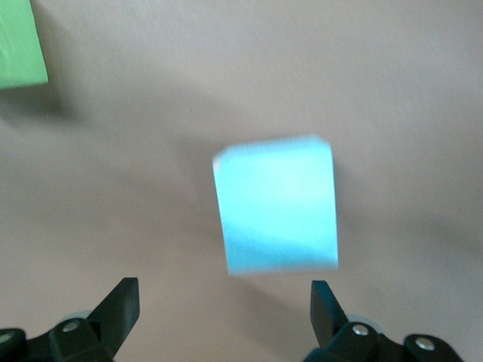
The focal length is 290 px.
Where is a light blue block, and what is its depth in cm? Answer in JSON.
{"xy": [275, 192], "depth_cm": 14.2}
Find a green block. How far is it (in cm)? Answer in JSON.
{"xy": [23, 65], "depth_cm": 19.3}
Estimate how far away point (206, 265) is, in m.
0.226
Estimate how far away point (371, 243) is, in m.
0.207
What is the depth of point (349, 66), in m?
0.183
